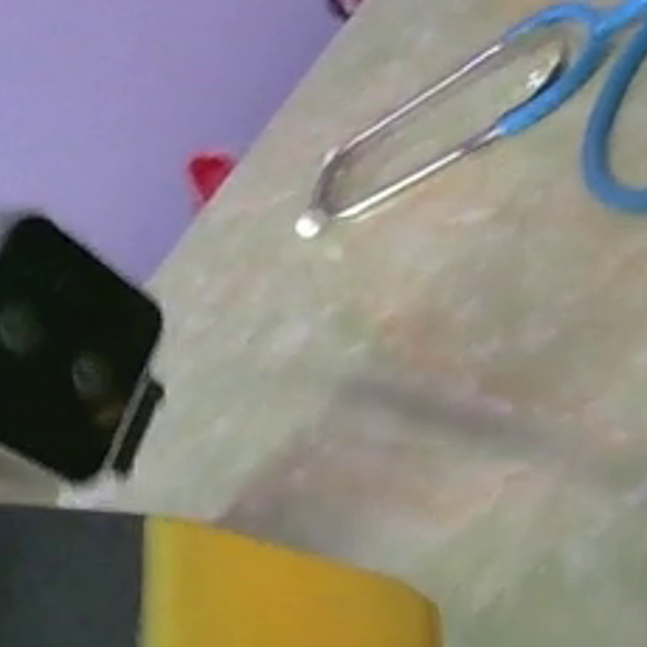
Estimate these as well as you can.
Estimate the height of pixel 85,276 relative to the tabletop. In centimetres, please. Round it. 17
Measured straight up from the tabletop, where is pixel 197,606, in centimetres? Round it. 16
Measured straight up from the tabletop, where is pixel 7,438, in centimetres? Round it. 17
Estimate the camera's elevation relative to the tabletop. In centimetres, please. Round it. 23
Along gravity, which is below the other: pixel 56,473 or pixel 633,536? pixel 633,536
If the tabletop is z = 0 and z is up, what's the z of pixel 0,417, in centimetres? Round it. 17
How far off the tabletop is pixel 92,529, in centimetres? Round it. 17
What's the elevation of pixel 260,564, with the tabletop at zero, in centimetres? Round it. 15
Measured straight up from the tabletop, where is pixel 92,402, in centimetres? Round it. 16
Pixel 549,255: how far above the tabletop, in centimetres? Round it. 0
